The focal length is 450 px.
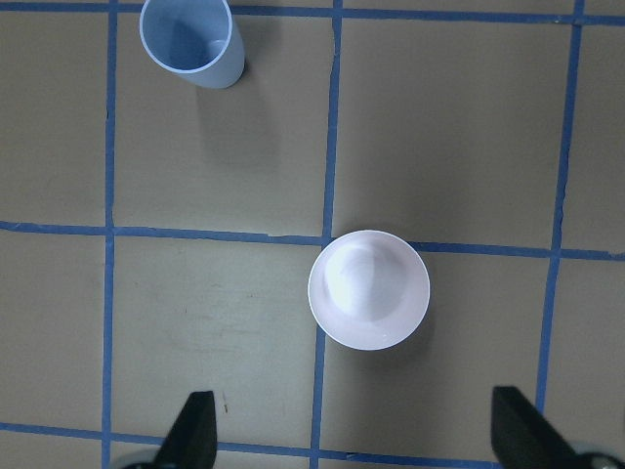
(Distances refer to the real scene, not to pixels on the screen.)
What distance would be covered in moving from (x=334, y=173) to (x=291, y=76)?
110 mm

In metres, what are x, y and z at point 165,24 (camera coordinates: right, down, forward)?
(-0.135, -0.191, 0.408)

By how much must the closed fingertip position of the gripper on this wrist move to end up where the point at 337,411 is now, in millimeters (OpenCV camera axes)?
(12, 136, 339)

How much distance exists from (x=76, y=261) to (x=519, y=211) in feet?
1.578

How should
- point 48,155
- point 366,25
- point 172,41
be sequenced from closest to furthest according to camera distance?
1. point 172,41
2. point 366,25
3. point 48,155

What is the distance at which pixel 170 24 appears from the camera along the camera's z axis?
0.414m

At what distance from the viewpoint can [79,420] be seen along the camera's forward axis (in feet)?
1.698

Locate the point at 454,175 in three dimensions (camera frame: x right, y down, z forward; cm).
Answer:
(14.5, -6.3, 47.2)

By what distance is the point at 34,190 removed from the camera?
0.499m

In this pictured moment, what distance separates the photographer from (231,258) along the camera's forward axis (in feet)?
1.615

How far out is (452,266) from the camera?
0.479 meters

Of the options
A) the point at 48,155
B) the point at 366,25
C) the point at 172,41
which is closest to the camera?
the point at 172,41

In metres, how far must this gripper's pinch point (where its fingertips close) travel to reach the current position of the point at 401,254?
0.307

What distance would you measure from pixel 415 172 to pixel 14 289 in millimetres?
464

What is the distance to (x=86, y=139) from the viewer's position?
492mm

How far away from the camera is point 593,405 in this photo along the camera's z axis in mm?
482

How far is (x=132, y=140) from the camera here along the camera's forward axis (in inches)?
19.25

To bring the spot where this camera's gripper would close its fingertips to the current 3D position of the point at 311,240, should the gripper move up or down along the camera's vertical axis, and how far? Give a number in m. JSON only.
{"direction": "up", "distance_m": 0.053}

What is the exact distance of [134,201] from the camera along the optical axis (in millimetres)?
494

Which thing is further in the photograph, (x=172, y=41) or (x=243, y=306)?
(x=243, y=306)

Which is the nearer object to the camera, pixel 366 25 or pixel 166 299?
pixel 366 25

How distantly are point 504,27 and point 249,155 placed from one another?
0.955 ft

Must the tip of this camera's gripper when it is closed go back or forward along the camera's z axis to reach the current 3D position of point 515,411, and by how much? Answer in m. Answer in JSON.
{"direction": "back", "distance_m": 0.032}

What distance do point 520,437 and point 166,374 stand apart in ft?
1.489

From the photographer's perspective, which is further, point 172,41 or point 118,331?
point 118,331

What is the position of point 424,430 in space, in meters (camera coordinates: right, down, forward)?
(0.119, 0.212, 0.495)

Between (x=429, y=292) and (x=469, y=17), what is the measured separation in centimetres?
28.1
